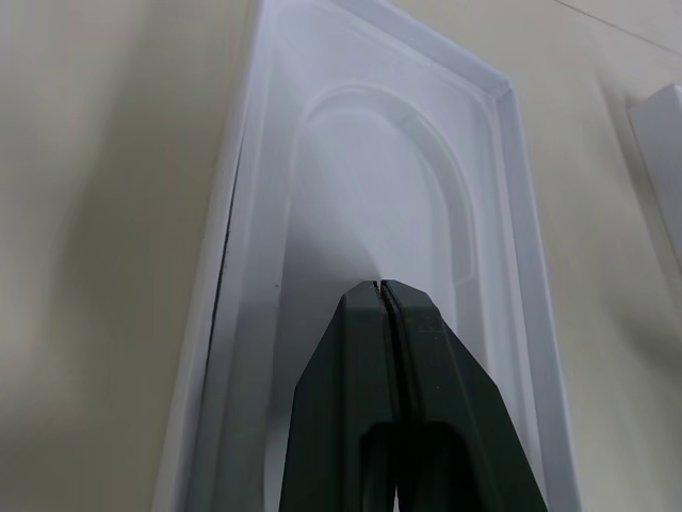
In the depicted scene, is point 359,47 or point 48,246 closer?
point 48,246

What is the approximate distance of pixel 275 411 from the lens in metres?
0.08

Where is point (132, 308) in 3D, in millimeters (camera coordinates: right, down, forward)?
(-38, 9, 75)

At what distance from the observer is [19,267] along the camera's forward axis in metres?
0.07

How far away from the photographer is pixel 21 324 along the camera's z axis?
0.07 m

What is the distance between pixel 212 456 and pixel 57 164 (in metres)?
0.06

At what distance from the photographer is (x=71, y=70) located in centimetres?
8.5

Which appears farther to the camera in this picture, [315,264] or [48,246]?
[315,264]

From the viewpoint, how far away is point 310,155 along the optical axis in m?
0.11

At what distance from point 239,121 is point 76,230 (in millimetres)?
42

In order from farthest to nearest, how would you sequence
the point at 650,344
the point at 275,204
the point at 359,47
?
the point at 650,344 > the point at 359,47 > the point at 275,204

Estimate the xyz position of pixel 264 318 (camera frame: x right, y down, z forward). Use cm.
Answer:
(-1.5, 1.2, 8.4)

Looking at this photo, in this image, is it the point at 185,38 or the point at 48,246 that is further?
the point at 185,38

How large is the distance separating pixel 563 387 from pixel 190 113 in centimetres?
12.2

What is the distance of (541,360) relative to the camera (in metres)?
0.12

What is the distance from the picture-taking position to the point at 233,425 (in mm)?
74

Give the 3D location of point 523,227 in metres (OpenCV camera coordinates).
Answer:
(0.059, -0.010, 0.135)

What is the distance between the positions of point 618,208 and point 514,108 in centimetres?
8.2

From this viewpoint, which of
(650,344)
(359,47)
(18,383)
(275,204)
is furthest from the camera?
(650,344)

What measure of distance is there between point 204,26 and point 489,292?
105mm

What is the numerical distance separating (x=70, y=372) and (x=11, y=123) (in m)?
0.05

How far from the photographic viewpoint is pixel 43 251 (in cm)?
7.2

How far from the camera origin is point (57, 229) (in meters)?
0.07
